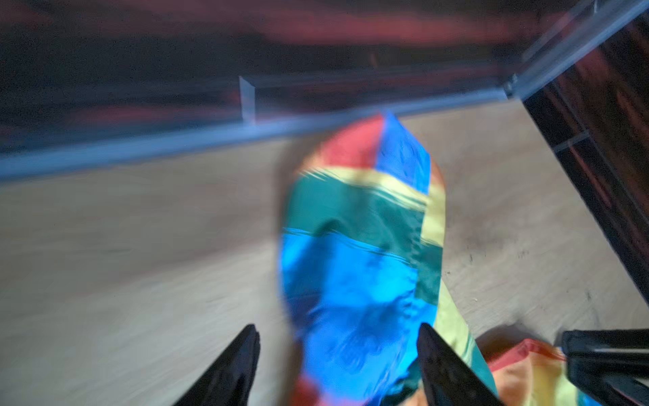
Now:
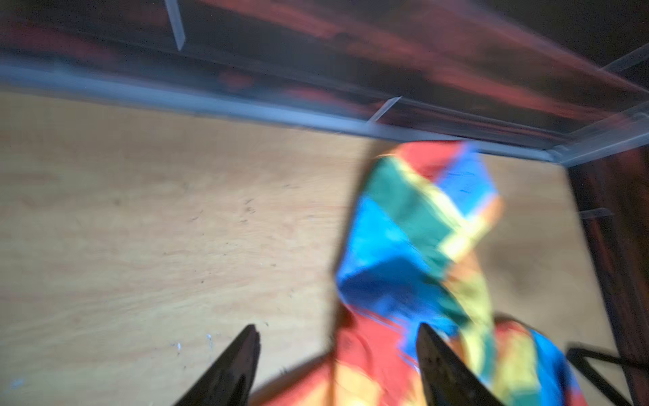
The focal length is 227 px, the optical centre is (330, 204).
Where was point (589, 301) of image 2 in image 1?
[592, 249]
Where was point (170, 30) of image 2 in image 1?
out of view
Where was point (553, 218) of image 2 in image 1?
[524, 164]
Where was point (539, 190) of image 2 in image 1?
[498, 136]
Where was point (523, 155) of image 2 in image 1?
[469, 102]
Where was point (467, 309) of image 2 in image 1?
hidden
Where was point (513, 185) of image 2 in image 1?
[464, 140]
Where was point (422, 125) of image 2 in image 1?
[312, 103]
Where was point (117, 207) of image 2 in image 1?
out of view
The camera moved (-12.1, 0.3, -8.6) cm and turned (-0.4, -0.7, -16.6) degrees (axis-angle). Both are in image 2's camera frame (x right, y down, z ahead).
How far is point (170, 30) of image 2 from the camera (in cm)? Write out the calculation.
Match in image 1: out of view, so can't triangulate
Estimated depth ≈ 15.6 cm
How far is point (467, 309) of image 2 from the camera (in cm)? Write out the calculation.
Match in image 1: hidden, so can't triangulate
Estimated depth ≈ 27.7 cm
